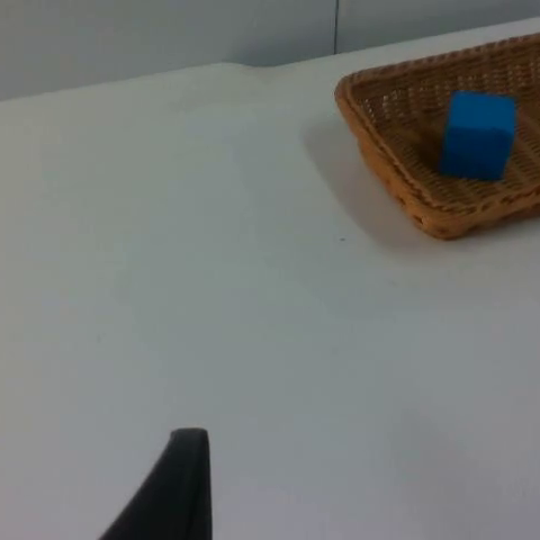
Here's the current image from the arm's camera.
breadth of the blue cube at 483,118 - 5 centimeters
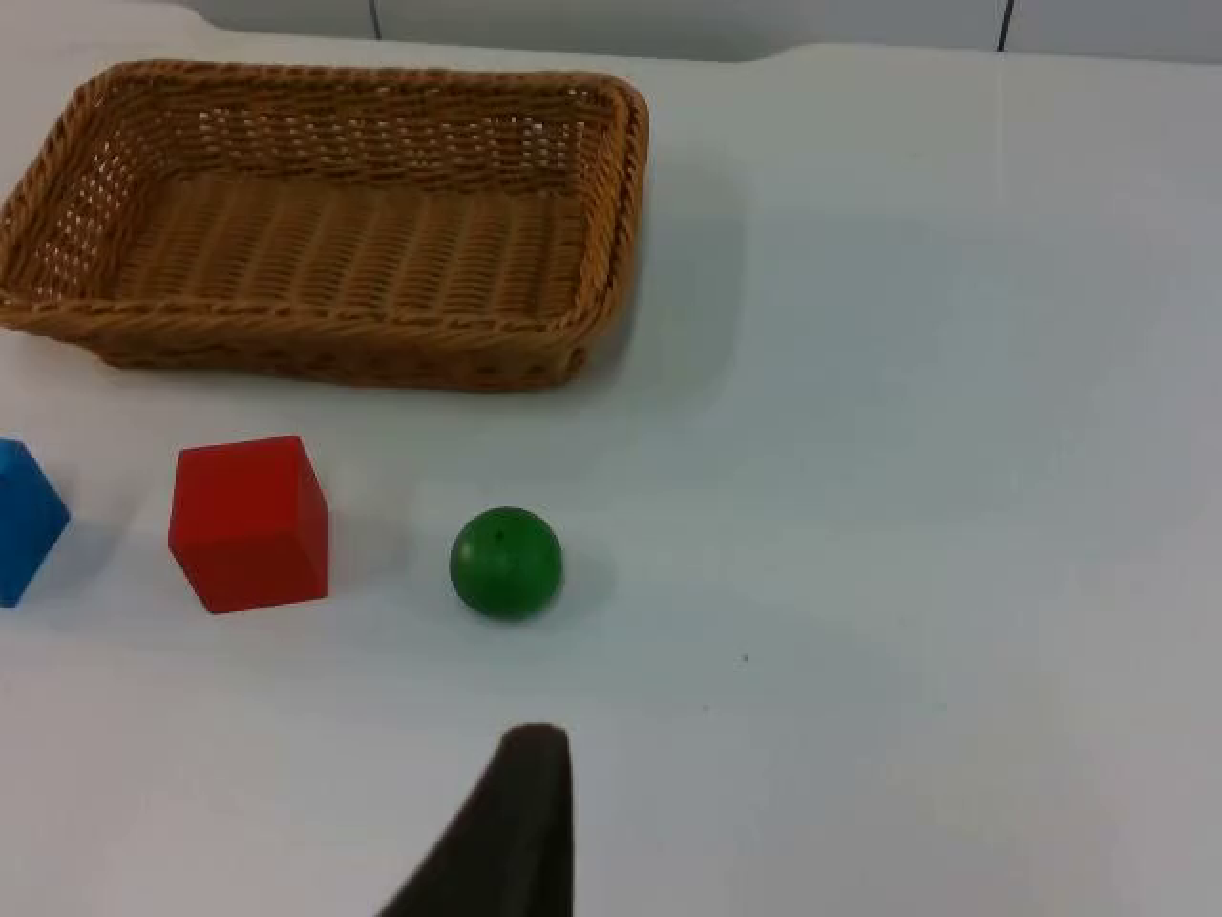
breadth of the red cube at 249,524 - 6 centimeters
